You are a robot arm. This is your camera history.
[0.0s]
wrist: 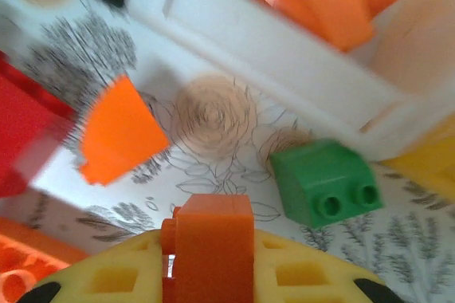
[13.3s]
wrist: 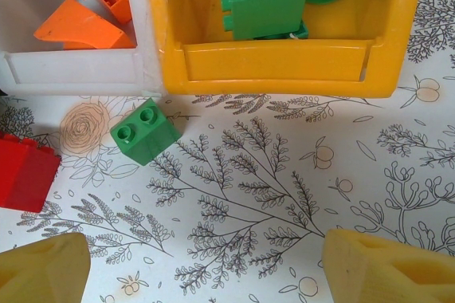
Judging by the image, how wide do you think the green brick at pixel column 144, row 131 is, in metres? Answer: 0.032 m
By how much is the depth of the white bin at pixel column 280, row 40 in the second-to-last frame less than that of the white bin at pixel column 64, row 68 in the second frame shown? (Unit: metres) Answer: 0.081 m
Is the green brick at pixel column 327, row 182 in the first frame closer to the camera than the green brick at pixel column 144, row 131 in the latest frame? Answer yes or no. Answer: Yes
